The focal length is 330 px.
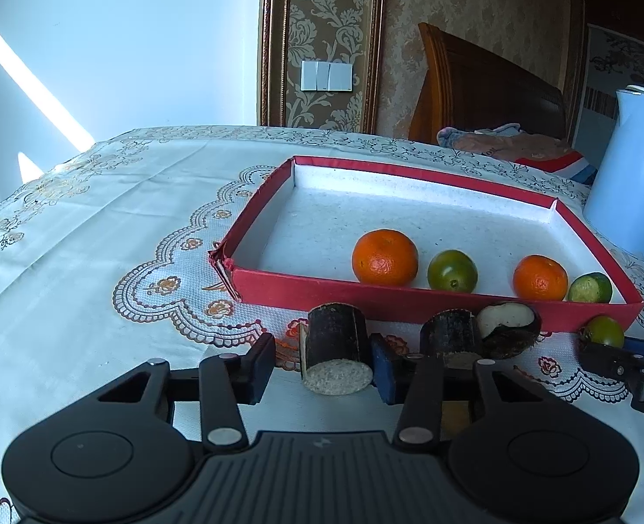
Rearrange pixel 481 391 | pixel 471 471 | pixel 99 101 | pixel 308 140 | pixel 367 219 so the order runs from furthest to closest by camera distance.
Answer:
1. pixel 99 101
2. pixel 308 140
3. pixel 367 219
4. pixel 481 391
5. pixel 471 471

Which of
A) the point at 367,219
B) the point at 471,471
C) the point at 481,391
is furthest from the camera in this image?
the point at 367,219

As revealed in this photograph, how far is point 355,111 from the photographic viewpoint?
3.180 feet

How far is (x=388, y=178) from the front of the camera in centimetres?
33.0

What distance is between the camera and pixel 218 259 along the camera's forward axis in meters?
0.18

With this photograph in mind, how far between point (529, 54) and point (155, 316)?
7.540 ft

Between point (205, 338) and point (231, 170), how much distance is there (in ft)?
0.89

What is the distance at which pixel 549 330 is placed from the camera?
0.18 meters

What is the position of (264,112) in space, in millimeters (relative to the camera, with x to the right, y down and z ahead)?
(-154, -402, 808)

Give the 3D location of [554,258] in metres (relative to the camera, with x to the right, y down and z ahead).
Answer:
(0.229, -0.003, 0.263)

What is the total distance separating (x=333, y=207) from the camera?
31.0 centimetres

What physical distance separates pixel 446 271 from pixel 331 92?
2.842 ft

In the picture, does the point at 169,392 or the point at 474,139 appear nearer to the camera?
the point at 169,392

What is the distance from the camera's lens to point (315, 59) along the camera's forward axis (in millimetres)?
804

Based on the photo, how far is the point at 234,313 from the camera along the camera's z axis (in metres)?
0.19

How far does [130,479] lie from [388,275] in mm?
173

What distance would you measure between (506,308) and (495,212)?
0.706ft

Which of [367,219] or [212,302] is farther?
[367,219]

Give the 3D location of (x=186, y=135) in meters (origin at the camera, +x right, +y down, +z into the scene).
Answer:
(-0.260, -0.244, 0.557)

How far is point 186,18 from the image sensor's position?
605 mm

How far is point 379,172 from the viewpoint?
0.33 meters

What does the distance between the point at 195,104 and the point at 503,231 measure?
2.630 ft
